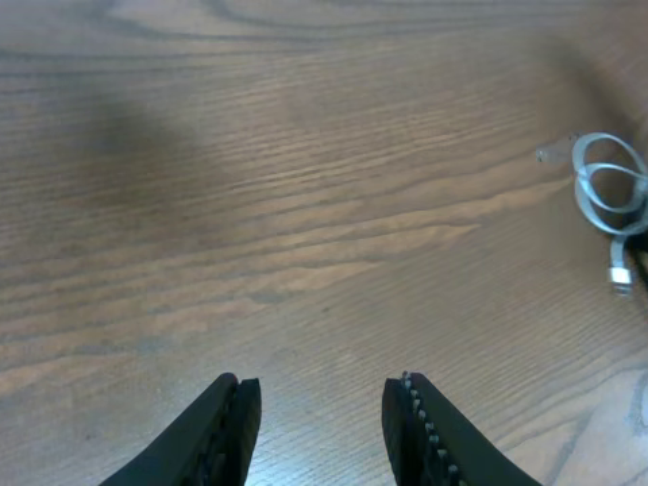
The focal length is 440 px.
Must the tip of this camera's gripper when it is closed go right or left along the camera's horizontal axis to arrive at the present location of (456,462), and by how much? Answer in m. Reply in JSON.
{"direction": "right", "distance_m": 0.020}

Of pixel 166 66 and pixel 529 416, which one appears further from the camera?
pixel 529 416

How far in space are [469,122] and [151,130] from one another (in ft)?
0.914

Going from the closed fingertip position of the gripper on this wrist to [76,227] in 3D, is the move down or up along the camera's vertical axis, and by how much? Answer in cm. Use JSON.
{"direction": "up", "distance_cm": 4.4}

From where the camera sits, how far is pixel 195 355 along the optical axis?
11.06 inches

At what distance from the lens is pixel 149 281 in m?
0.284

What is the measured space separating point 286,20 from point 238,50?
5.6cm

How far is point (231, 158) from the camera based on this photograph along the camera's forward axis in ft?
1.066

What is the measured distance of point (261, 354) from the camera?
0.295 metres

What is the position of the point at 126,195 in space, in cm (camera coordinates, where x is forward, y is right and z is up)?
(29.3, -13.3, 3.2)

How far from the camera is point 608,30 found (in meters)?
0.522

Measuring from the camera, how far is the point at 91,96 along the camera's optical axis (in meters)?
0.303

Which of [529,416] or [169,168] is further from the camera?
[529,416]

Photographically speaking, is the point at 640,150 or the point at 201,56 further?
the point at 640,150

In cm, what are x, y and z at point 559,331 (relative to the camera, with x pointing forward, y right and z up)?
(38.0, 20.5, -7.7)

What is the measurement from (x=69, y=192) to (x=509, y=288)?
1.130ft

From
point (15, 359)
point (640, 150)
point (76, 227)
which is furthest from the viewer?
point (640, 150)

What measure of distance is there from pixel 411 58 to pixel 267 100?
15.2cm

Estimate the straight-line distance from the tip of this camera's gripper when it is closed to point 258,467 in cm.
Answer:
21.4

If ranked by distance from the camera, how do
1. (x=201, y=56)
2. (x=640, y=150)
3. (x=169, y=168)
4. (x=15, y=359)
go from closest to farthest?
(x=15, y=359)
(x=169, y=168)
(x=201, y=56)
(x=640, y=150)

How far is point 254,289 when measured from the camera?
0.305m

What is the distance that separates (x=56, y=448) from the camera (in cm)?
24.5

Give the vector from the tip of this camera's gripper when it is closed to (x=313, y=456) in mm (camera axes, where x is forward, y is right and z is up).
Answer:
(193, -6, -107)

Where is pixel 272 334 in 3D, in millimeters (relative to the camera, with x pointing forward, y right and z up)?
(301, -36, -62)

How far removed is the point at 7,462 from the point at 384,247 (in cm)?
27.2

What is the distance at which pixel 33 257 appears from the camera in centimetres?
26.6

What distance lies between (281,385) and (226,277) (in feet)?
0.268
